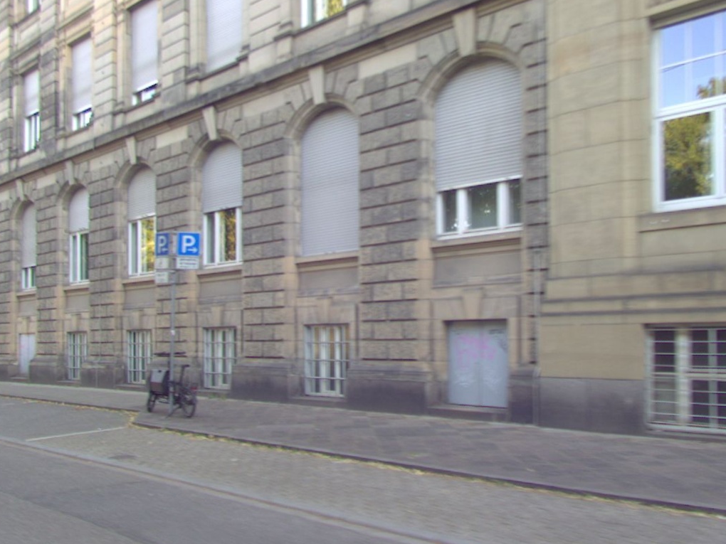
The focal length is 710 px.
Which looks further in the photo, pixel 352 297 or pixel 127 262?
pixel 127 262

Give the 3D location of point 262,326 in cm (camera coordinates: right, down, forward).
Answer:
(-215, 114, 1507)

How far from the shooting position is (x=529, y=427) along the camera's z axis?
10.6 metres

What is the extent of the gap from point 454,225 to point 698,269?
4.73 metres

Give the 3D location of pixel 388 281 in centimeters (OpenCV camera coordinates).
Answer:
(47, 18, 1283)

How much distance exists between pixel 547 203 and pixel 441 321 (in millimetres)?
2680

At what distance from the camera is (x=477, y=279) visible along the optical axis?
11851 millimetres

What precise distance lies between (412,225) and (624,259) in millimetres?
3858

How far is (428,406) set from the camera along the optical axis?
39.3ft

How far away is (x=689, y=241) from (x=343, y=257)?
21.1ft

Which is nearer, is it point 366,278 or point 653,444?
point 653,444

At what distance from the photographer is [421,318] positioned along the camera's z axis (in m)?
12.4

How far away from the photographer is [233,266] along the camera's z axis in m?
16.5

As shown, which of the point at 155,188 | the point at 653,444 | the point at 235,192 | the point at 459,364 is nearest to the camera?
the point at 653,444

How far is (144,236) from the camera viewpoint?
64.0 ft

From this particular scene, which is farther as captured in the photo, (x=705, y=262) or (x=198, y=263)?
(x=198, y=263)

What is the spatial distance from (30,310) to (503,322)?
17.9 meters

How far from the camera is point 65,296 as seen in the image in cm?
2164

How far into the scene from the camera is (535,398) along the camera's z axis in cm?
1065

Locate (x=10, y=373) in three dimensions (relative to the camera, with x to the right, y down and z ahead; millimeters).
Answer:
(-11855, 3337, 23588)

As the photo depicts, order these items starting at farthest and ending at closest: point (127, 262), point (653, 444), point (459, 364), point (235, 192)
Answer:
point (127, 262) > point (235, 192) > point (459, 364) > point (653, 444)

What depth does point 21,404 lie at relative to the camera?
17640 millimetres

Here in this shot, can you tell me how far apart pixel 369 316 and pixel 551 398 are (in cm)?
396
